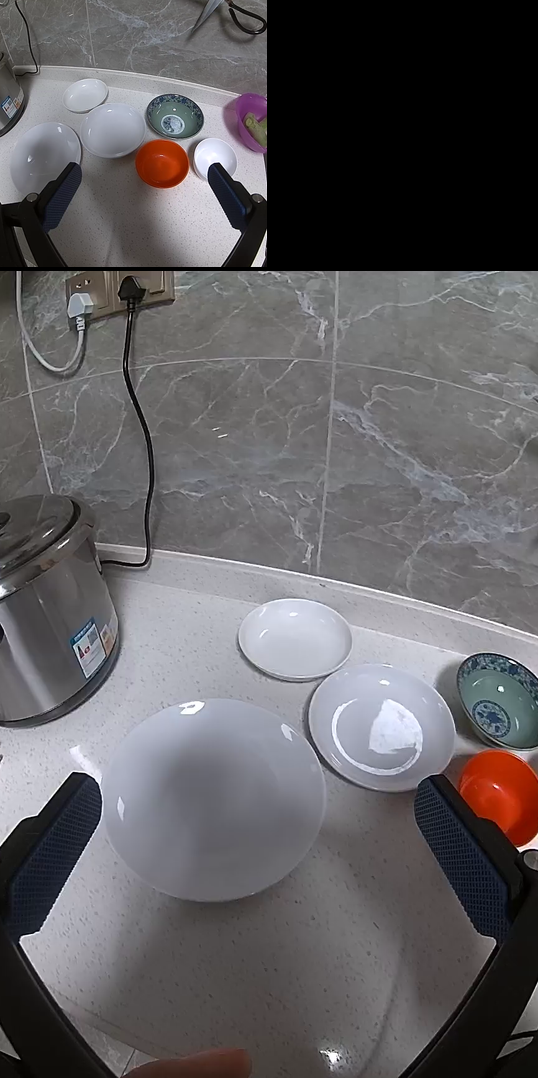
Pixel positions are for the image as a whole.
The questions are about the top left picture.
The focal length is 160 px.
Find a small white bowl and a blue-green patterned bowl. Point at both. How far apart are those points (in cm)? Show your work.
Small white bowl: at (215, 157), depth: about 36.4 cm
Blue-green patterned bowl: at (175, 120), depth: about 43.2 cm
Difference across the image: about 13.3 cm
Depth difference = 43.2 - 36.4 = 6.8 cm
Straight-line distance = sqrt(difference across the image^2 + depth difference^2) = sqrt(13.3^2 + 6.8^2) = 14.9 cm
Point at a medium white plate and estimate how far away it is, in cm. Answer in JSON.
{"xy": [113, 130], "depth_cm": 40.5}
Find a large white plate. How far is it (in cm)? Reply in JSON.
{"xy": [45, 157], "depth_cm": 34.4}
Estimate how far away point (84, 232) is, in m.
0.247
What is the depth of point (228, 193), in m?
0.075
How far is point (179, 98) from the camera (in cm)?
43.2
